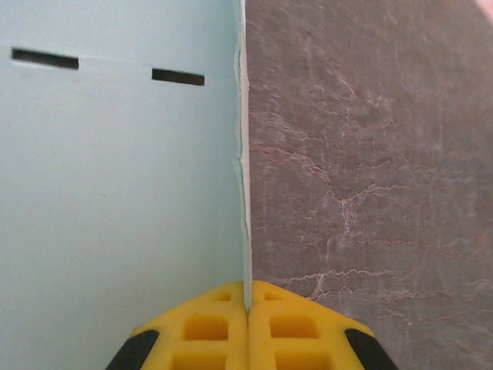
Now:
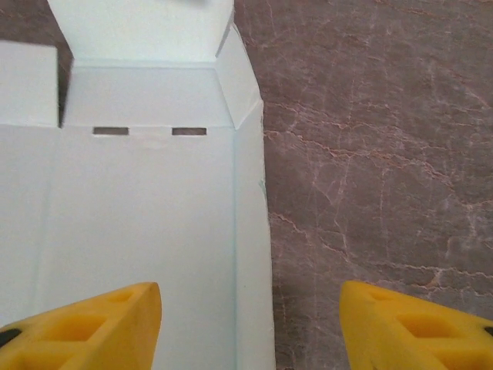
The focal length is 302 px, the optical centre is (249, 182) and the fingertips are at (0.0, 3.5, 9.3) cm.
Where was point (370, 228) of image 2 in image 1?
[255, 242]
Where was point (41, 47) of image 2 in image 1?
out of view
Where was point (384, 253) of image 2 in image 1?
[269, 269]
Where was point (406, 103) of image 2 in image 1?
[285, 85]
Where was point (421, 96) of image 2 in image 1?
[300, 78]
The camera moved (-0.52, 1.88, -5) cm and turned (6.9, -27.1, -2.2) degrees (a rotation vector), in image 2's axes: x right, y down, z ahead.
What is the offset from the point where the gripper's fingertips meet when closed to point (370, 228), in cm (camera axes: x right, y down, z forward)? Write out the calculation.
Match in image 1: (255, 242)
Lens distortion: small
Without the rotation = (255, 242) rotated by (-6.9, 27.1, 2.2) degrees = (411, 296)
Shift in y = 296 - 228 = 68 px
Pixels from centre = 296 - 182 = 114 px
Depth = (focal length × move down - pixels from centre × move ahead) / shift = (302 × 1.88 - 114 × (-5)) / 68 = (567.76 - (-570)) / 68 = 1137.76 / 68 = 16.7 cm
Right of the camera = (x - centre x) × depth / focal length = (370 - 249) × 16.7 / 302 = 6.7 cm
Down from the camera = (y - centre y) × depth / focal length = (228 - 182) × 16.7 / 302 = 2.5 cm
From the fingertips = (right, down, depth) - fingertips = (6.7, 2.5, 16.7) - (0.0, 3.5, 9.3) = (6.7, -1.0, 7.4) cm
Would closing now pinch that exact spot? no
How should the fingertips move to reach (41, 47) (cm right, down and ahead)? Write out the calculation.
Match in image 1: out of view, so can't triangulate
Depth ≈ 16.6 cm
Right of the camera ≈ -11.6 cm
Down from the camera ≈ -7.5 cm
From the fingertips = (right, down, depth) - fingertips = (-11.6, -7.5, 16.6) - (0.0, 3.5, 9.3) = (-11.6, -11.0, 7.3) cm
Would closing now pinch that exact spot? no
